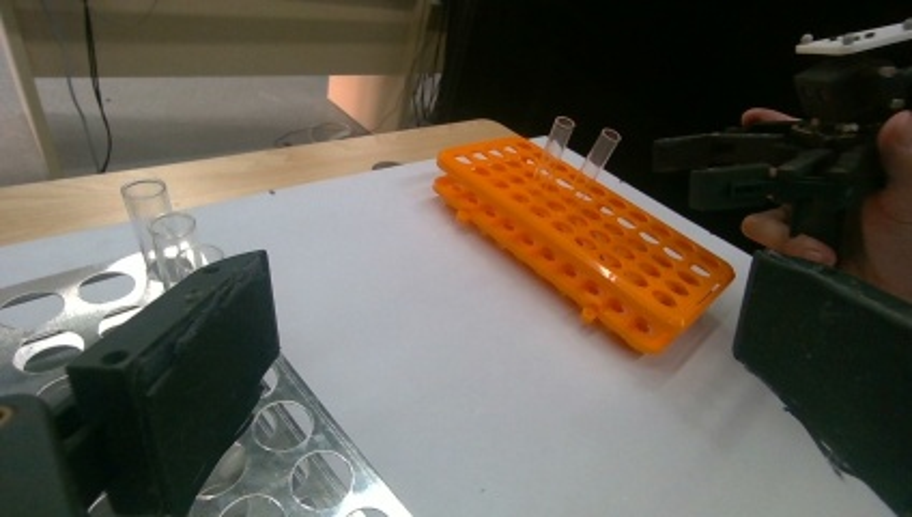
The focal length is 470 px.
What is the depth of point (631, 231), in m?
0.382
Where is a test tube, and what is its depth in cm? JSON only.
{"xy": [609, 136], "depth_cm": 35.3}
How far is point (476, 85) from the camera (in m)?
1.444
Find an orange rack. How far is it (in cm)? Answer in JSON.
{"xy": [642, 276], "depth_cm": 33.4}
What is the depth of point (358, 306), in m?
0.312
